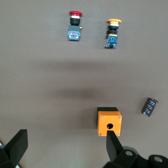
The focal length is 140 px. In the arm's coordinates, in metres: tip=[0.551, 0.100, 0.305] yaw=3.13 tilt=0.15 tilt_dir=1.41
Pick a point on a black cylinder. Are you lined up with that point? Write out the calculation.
Black cylinder: at (149, 106)
Going straight down, the gripper lands at: (75, 78)
Gap right in the picture ≈ 0.255 m
Gap up in the picture ≈ -0.097 m
Picture right, in the arm's axes = (cos(yaw), sin(yaw)) = (cos(3.13), sin(3.13)) = (-1.000, 0.012)
Picture up, in the arm's axes = (-sin(yaw), cos(yaw)) = (-0.012, -1.000)
Move = gap right × picture right + gap up × picture up = 0.255 × (-1.000, 0.012) + (-0.097) × (-0.012, -1.000) = (-0.254, 0.100) m
Goal = tip + move = (0.551, 0.100) + (-0.254, 0.100) = (0.297, 0.200) m
Length of the move = √((-0.254)² + 0.100²) = 0.273 m
Lined up (within 0.02 m)? 0.273 ≥ 0.02, so no
